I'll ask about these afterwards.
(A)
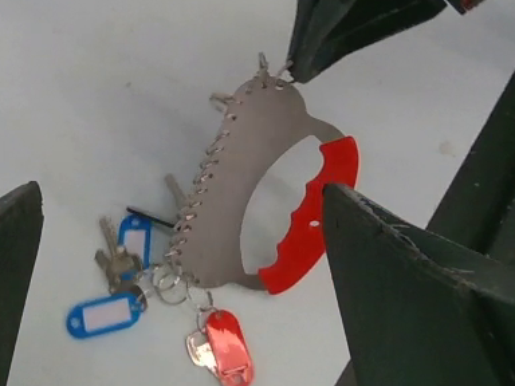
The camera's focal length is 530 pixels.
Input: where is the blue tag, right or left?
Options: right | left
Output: left
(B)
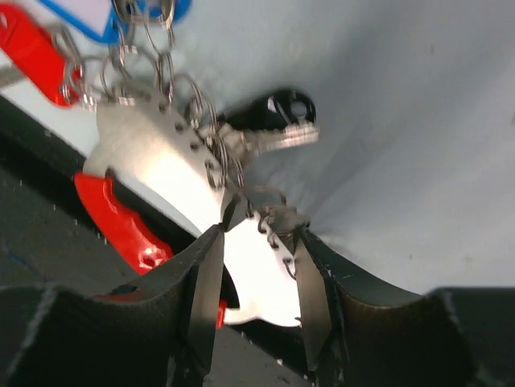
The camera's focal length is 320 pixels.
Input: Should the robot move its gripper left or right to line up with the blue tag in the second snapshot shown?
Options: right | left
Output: left
